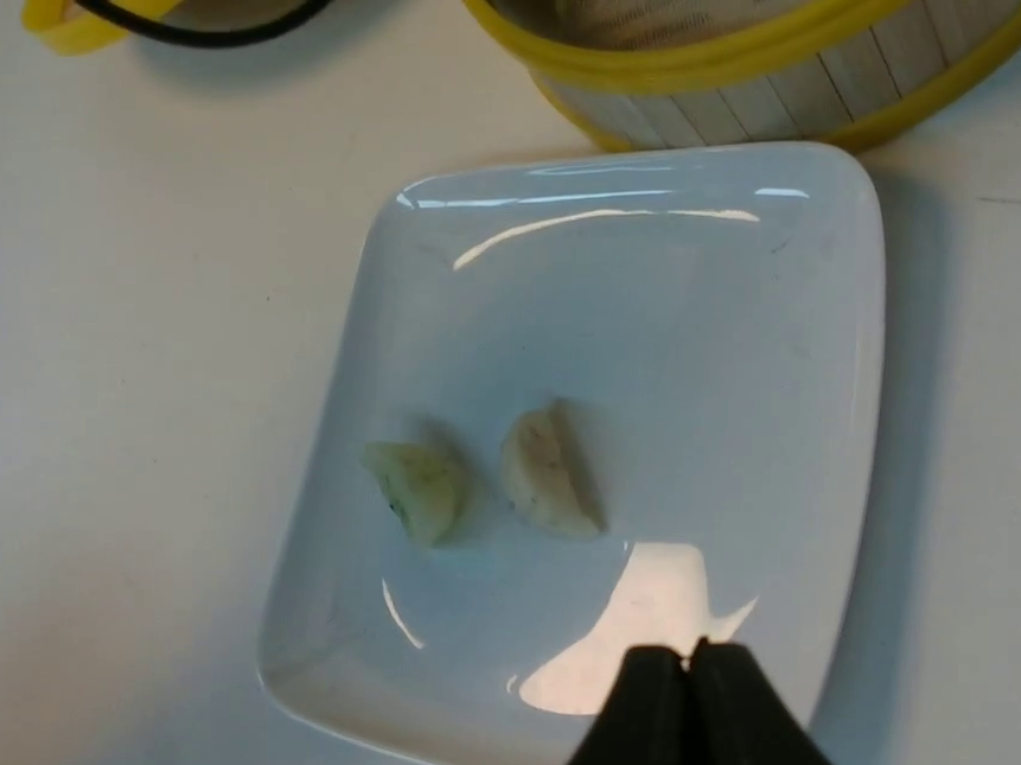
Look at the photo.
Operator: Can you estimate how wide the green dumpling at <416, 489> actually is? I need it in centimeters. A rough figure will do.
Robot: 3
Operator: Could you work out the distance between the green dumpling at <416, 489> and the white dumpling at <547, 471>? I need it in centimeters. A rough figure will do.
Robot: 6
Operator: Depth reading at the green dumpling at <416, 489>? I need it in centimeters. A rough figure will do.
Robot: 41
